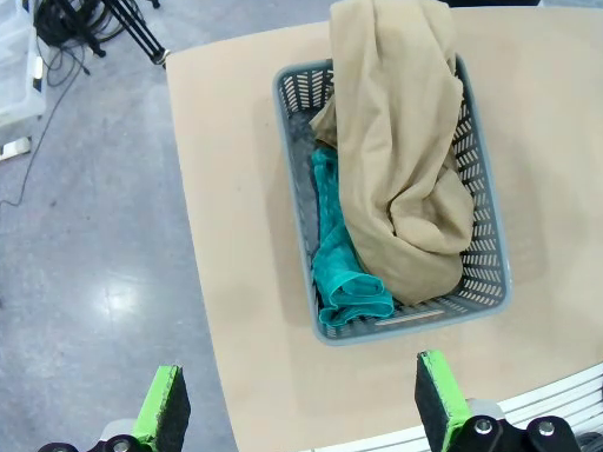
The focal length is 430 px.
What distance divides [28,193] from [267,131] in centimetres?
136.2

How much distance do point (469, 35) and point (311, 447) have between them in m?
0.650

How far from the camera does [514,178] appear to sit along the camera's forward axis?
562mm

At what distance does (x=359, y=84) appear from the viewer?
41.4 centimetres

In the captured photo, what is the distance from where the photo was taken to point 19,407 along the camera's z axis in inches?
54.66

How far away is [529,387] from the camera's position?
544 mm

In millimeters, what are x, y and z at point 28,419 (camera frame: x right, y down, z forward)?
(-1133, 809, 1385)

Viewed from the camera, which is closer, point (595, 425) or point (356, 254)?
point (356, 254)

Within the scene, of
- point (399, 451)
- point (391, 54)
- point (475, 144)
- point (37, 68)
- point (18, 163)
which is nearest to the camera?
point (391, 54)

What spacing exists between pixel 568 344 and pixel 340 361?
35.8 cm

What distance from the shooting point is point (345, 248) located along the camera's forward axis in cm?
50.2

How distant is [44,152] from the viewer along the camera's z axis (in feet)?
4.787

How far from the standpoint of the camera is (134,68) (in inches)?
58.08

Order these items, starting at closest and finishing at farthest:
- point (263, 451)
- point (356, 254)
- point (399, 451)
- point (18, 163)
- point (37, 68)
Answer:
1. point (356, 254)
2. point (263, 451)
3. point (399, 451)
4. point (37, 68)
5. point (18, 163)

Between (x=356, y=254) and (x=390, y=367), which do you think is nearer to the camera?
(x=356, y=254)

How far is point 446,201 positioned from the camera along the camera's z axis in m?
0.460

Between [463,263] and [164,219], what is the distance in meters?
1.147

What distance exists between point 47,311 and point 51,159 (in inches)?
23.43

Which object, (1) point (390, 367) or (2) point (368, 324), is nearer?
(2) point (368, 324)

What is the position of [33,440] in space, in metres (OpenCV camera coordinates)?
(-1.125, 0.908, 1.377)

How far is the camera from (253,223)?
559 mm

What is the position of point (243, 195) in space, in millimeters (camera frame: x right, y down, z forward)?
(-77, -40, 561)

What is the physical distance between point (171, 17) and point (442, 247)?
4.927 ft
